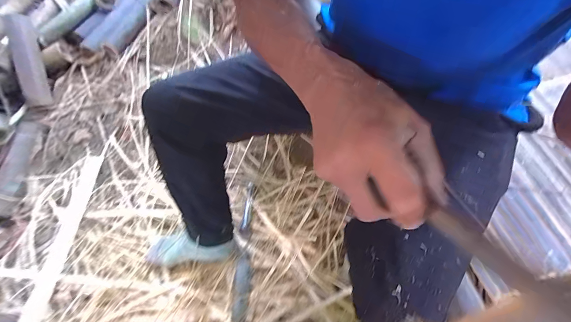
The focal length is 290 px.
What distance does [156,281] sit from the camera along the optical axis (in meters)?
0.764

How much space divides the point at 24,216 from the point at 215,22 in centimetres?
93.4

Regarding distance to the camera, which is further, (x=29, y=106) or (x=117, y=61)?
(x=117, y=61)

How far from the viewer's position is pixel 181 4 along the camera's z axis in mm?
1269

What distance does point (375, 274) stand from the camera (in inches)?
14.33

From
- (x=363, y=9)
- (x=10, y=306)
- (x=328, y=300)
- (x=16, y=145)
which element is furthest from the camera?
(x=16, y=145)

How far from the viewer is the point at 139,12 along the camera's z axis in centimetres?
124.3

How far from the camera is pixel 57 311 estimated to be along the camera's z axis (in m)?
0.753

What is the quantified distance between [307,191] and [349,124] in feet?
2.176

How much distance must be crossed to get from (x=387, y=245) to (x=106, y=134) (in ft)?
3.352

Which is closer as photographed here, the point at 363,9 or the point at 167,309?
the point at 363,9

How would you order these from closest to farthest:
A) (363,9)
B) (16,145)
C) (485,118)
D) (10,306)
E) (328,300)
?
(363,9) < (485,118) < (328,300) < (10,306) < (16,145)

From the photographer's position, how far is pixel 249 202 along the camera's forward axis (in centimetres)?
85.5

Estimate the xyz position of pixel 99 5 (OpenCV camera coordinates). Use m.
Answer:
(-0.764, -0.641, 1.246)

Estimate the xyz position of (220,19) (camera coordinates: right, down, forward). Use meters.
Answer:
(-0.259, -0.563, 1.188)

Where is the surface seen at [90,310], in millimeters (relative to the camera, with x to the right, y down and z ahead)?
(-508, 391, 775)

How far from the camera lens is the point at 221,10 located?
1.188m

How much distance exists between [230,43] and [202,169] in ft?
2.177

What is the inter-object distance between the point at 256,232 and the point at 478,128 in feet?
1.967

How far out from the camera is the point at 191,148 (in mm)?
595

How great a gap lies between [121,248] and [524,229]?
935 millimetres

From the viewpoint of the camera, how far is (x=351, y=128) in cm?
19.8

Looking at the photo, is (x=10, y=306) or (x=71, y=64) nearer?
(x=10, y=306)
